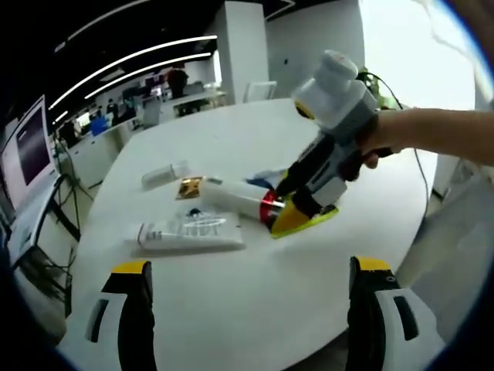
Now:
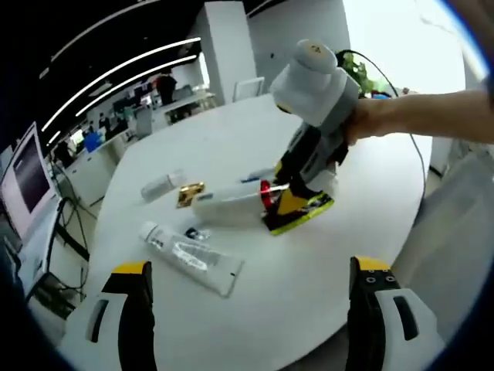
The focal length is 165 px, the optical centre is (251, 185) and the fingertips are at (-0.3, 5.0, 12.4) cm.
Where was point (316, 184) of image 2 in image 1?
[324, 192]
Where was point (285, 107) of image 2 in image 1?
[306, 109]
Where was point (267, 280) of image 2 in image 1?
[266, 283]
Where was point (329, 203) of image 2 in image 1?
[333, 212]
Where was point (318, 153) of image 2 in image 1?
[330, 162]
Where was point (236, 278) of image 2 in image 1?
[236, 278]
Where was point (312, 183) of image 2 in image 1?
[321, 191]
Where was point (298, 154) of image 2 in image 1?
[308, 163]
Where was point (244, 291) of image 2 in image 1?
[244, 292]
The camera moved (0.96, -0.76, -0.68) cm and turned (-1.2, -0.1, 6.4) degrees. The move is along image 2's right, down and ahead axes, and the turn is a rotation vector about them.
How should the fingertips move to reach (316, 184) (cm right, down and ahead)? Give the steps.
In image 1: (324, 192)
Lens distortion: too large to triangulate
Depth by eye ≈ 17.0 cm
Right of the camera ≈ 7.1 cm
Down from the camera ≈ -0.1 cm
From the fingertips = (right, down, depth) − fingertips = (7.1, -0.1, 17.0) − (-0.3, 5.0, 12.4) = (7.4, -5.1, 4.6) cm
Between the fingers? no
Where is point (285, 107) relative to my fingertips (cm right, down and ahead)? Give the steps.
In image 1: (306, 109)
Lens distortion: too large to triangulate
Depth by eye ≈ 13.6 cm
Right of the camera ≈ 3.2 cm
Down from the camera ≈ -7.1 cm
From the fingertips = (right, down, depth) − fingertips = (3.2, -7.1, 13.6) − (-0.3, 5.0, 12.4) = (3.5, -12.1, 1.2) cm
Between the fingers? no
